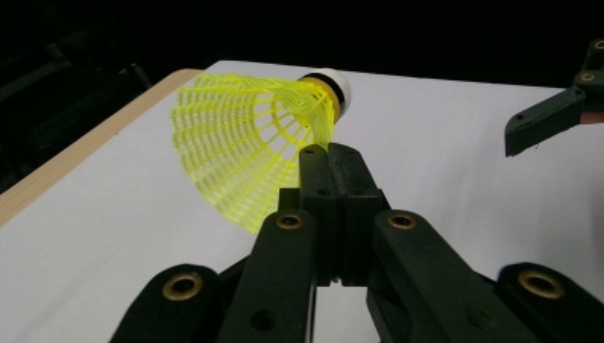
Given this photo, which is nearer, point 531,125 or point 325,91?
point 325,91

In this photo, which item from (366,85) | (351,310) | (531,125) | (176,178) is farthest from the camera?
(366,85)

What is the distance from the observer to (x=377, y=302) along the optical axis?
77 millimetres

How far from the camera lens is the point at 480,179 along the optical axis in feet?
0.850

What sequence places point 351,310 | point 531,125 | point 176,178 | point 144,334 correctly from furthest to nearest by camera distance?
1. point 176,178
2. point 351,310
3. point 531,125
4. point 144,334

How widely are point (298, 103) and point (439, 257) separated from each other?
86mm

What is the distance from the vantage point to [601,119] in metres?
0.160

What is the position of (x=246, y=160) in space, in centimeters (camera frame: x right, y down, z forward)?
(-2.3, -0.5, 13.5)

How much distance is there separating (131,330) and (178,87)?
502 millimetres

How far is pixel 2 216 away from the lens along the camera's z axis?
34.6 cm

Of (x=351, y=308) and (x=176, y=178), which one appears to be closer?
(x=351, y=308)

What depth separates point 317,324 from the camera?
20.0 centimetres

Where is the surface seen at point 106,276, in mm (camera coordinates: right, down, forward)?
(-149, 81, 251)

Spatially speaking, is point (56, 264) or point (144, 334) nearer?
point (144, 334)

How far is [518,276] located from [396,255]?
0.021m

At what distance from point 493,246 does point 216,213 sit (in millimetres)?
211

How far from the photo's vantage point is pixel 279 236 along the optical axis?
6.9 centimetres

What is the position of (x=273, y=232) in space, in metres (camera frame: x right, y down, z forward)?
(-0.006, 0.013, 0.070)

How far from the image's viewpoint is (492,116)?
0.311m

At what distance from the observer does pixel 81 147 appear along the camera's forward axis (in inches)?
16.56

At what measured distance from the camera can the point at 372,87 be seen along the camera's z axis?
38.2cm

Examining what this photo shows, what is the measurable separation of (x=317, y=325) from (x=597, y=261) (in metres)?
0.176

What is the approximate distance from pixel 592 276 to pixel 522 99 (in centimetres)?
19.2
